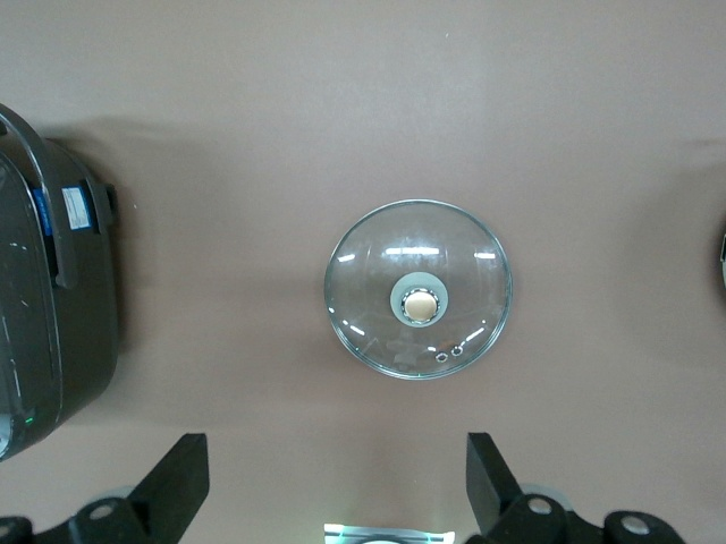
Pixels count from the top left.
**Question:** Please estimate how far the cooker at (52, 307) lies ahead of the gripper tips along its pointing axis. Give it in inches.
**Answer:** Around 10.9 in forward.

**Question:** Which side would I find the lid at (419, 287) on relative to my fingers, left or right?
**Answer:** The answer is right.

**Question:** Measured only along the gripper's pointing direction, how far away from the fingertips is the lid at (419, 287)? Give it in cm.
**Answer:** Approx. 39.1 cm.

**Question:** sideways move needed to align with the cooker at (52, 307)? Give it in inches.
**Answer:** That's 12.1 in to the left.

